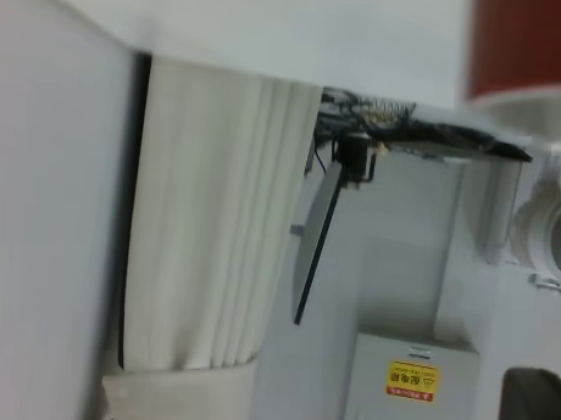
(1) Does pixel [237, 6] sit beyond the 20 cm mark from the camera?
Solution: Yes
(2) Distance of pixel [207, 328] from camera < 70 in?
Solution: Yes
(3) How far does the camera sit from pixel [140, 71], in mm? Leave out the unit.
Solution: 712
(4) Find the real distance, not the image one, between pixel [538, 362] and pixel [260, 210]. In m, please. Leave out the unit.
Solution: 2.517
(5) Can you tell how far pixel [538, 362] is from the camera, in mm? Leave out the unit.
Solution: 2968
